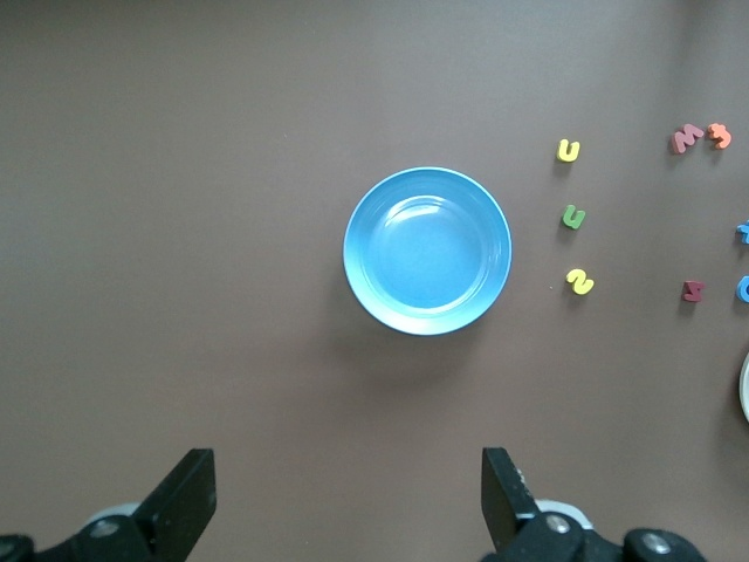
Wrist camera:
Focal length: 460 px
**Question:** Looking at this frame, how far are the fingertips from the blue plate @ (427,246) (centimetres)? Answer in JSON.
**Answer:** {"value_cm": 40.8}

